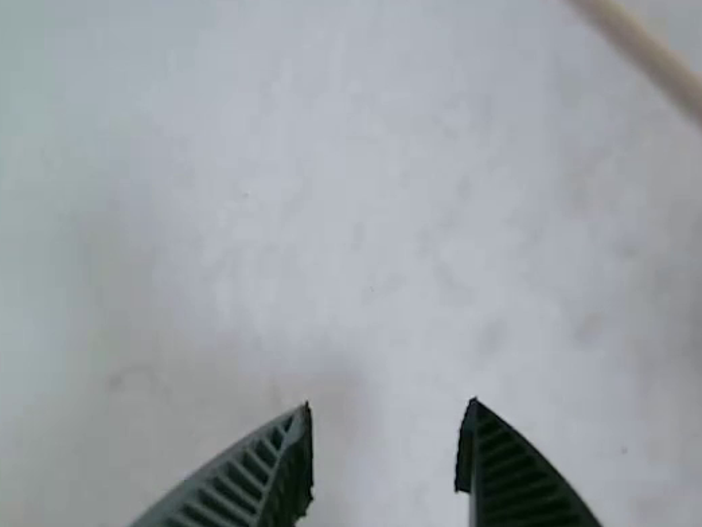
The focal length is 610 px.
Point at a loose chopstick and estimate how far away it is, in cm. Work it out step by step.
Position in the image: (675, 77)
Opposite edges: (662, 91), (686, 65)
Size in pixels = √((686 - 662)² + (91 - 65)²) = 35 px
True size ≈ 1.1 cm
Depth = focal length · true size / size in pixels = 610 · 1.1 / 35 = 19.2 cm
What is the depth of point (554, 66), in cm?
19.1
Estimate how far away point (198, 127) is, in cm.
20.9
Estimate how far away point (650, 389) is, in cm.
16.1
